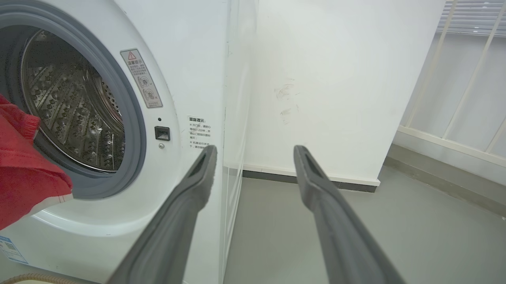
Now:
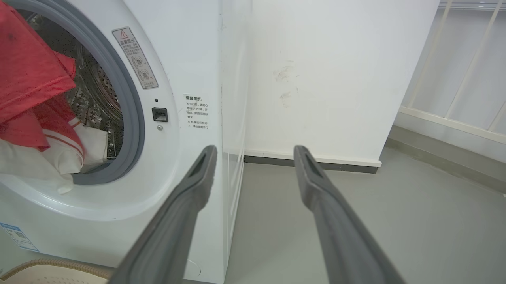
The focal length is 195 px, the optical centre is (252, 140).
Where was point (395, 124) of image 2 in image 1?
[394, 142]
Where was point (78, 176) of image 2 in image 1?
[76, 189]
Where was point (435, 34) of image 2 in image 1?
[432, 57]
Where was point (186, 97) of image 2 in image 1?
[190, 118]
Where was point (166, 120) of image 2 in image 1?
[168, 138]
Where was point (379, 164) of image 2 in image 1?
[378, 183]
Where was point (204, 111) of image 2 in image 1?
[207, 132]
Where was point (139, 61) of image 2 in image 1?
[145, 81]
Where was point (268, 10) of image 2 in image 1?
[271, 31]
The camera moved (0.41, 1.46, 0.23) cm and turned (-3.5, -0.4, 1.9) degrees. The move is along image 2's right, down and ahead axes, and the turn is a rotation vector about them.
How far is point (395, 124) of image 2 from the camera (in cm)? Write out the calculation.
Match in image 1: (394, 142)
Lens distortion: small
Without the rotation = (394, 142) rotated by (3.5, 0.4, -1.9) degrees = (396, 125)
Shift in x = 396 - 395 = 1 px, too small to triangulate
Depth ≈ 140.6 cm
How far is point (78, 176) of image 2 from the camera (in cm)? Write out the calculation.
Match in image 1: (76, 189)
Lens distortion: too large to triangulate
Depth ≈ 37.5 cm
